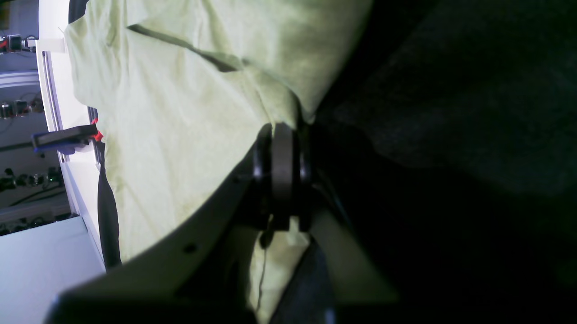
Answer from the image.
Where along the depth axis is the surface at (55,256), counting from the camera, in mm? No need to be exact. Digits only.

770

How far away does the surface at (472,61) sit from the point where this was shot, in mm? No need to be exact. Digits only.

68

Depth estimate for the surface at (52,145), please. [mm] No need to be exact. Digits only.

391

